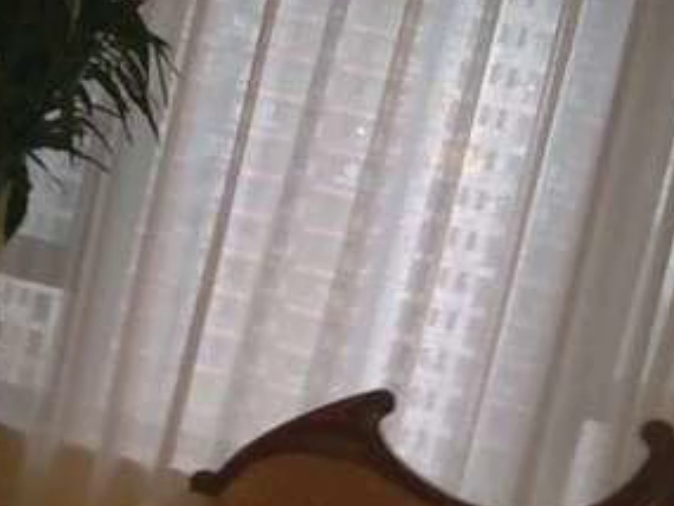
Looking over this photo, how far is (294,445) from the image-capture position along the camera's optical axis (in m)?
1.900

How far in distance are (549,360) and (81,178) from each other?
1.374 m

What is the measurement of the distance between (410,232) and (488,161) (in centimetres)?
27.6

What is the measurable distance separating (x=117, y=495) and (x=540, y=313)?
125.8 cm

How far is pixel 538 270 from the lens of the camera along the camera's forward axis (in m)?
2.505

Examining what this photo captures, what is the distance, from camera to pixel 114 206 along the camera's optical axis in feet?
8.486

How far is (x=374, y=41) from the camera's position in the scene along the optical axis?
2562mm

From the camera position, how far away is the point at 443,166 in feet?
8.309

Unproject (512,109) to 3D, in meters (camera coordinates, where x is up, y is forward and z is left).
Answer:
(0.372, 2.533, -0.456)

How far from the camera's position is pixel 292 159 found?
8.385 ft

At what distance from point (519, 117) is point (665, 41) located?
0.418 metres

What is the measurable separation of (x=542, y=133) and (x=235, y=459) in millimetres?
1221

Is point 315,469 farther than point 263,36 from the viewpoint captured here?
No

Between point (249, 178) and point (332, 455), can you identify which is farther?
point (249, 178)

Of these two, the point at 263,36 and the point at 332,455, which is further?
the point at 263,36

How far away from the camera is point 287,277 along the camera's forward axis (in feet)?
8.324

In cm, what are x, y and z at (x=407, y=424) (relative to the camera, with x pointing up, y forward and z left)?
(-46.0, 247.9, -18.7)

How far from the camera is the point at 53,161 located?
102.51 inches

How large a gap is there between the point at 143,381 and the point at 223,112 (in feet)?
2.540

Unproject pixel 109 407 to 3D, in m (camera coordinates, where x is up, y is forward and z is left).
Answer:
(-0.433, 2.547, 0.636)

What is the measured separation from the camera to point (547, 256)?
250.5 cm
